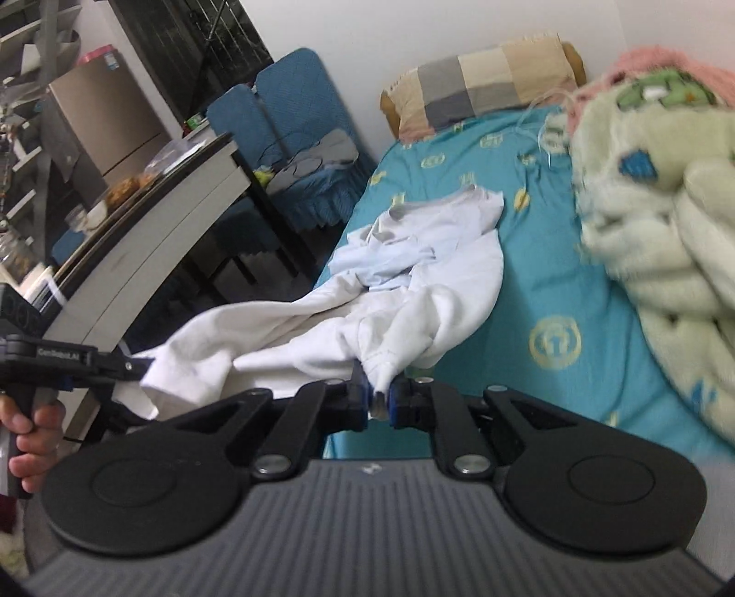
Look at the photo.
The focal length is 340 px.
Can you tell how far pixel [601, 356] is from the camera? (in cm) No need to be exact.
36 cm
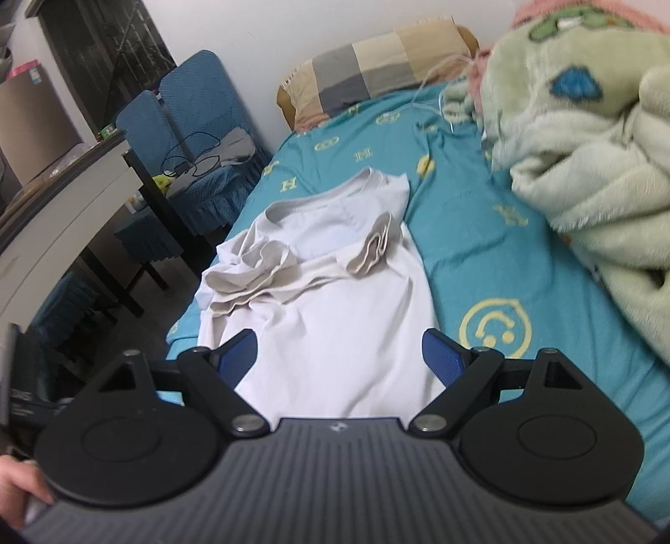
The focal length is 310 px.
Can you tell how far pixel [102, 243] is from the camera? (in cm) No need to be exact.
138 cm
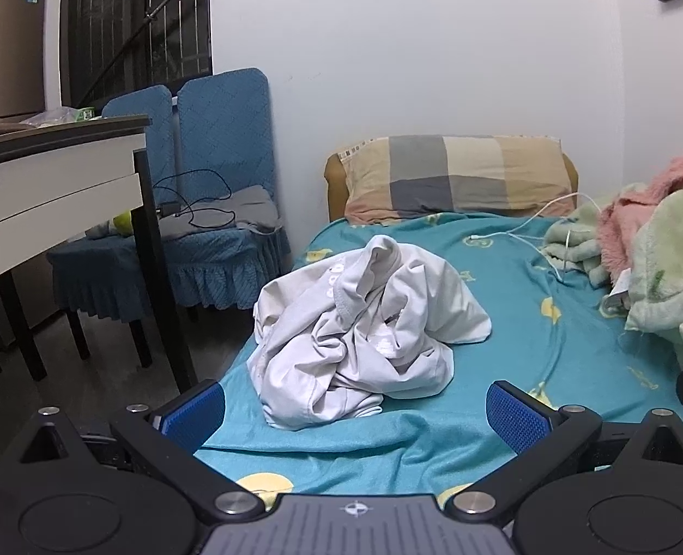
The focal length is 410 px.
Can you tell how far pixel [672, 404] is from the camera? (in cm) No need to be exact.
37 cm
